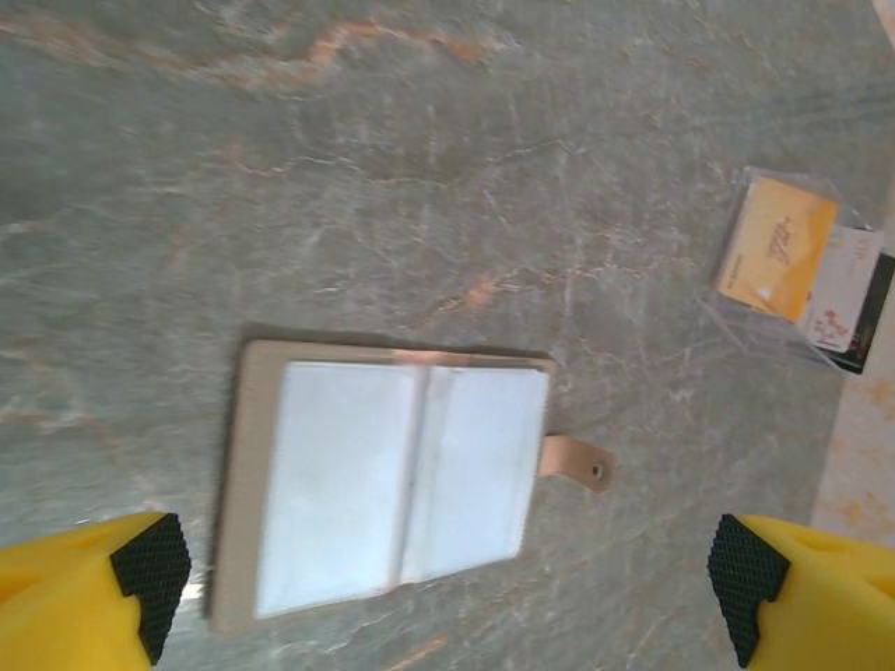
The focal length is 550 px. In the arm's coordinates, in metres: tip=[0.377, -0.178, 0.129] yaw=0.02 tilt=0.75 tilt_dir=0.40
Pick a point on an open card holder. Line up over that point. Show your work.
Open card holder: at (392, 496)
Going straight down, the gripper lands at: (223, 394)
Error right in the image ≈ 0.060 m
Error up in the image ≈ -0.053 m
Image right, in the arm's axes = (cos(yaw), sin(yaw)) = (cos(0.02), sin(0.02)) = (1.000, 0.020)
Image up, in the arm's axes = (-sin(yaw), cos(yaw)) = (-0.020, 1.000)
Move = error right × image right + error up × image up = 0.060 × (1.000, 0.020) + (-0.053) × (-0.020, 1.000) = (0.061, -0.052) m
New position = tip + move = (0.377, -0.178) + (0.061, -0.052) = (0.438, -0.230) m
Length of the move = √(0.061² + (-0.052)²) = 0.080 m
Lined up already (within 0.02 m)? 0.080 ≥ 0.02, so no
